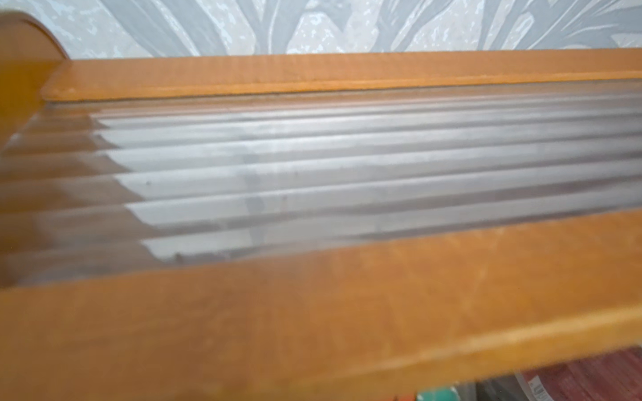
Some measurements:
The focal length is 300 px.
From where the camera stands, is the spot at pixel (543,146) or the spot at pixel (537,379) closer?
spot at pixel (543,146)
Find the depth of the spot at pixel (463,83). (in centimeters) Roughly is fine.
11
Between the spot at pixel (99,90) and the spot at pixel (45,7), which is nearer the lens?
spot at pixel (99,90)
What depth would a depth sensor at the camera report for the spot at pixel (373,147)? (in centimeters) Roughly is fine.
8
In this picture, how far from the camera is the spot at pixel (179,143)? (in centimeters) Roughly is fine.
8
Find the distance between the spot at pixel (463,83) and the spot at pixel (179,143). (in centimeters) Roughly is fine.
10
